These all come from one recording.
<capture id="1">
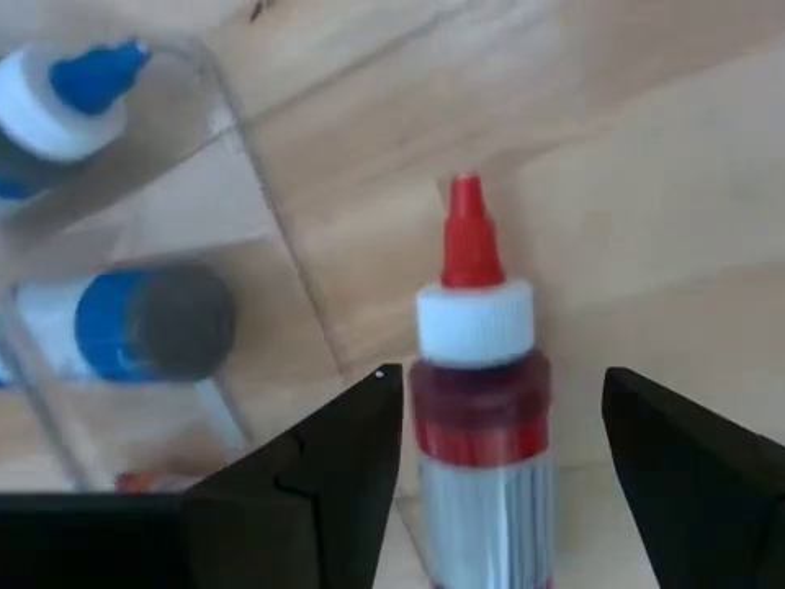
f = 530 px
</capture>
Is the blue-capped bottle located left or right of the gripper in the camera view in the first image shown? left
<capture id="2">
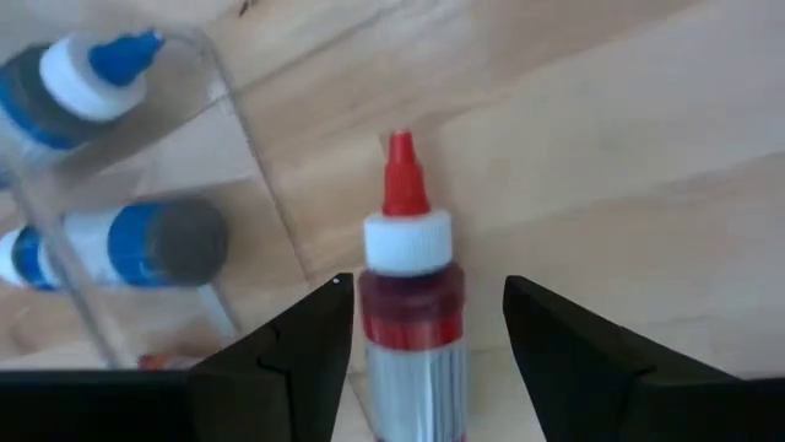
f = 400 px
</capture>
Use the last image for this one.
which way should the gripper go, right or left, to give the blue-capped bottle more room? right
